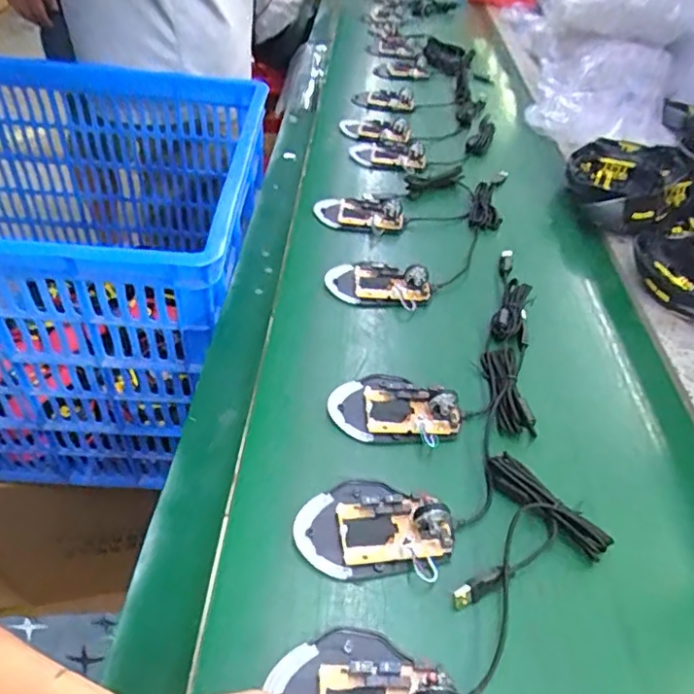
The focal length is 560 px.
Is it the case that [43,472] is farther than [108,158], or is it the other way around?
[108,158]

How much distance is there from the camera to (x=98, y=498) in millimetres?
912

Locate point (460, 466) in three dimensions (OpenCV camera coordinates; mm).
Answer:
(93, 98, 464)

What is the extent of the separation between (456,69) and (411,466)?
880mm

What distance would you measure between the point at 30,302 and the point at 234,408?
0.26 meters

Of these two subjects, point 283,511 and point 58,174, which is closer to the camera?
point 283,511

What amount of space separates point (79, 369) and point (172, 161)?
0.43 meters

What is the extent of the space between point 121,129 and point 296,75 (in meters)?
0.35

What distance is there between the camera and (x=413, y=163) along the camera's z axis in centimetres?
80.0

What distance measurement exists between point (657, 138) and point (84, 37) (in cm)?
90.8

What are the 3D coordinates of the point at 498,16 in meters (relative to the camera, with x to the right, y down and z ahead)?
(0.346, -0.758, 1.292)

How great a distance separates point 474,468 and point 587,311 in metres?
0.27

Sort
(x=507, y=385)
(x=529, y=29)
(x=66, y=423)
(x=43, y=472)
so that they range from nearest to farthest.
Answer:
(x=507, y=385)
(x=66, y=423)
(x=43, y=472)
(x=529, y=29)

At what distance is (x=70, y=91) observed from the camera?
0.83 m

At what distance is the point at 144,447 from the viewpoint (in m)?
0.74

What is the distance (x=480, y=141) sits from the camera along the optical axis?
0.88 m

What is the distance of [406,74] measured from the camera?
104.0cm

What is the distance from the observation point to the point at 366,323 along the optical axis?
1.879 ft

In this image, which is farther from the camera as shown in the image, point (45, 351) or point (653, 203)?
point (653, 203)

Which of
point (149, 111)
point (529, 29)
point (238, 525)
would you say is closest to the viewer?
point (238, 525)

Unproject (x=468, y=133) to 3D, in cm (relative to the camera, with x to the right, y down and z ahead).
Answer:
(20.1, -35.2, 93.1)

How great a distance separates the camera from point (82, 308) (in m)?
0.57

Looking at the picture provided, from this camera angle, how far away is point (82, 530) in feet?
2.94
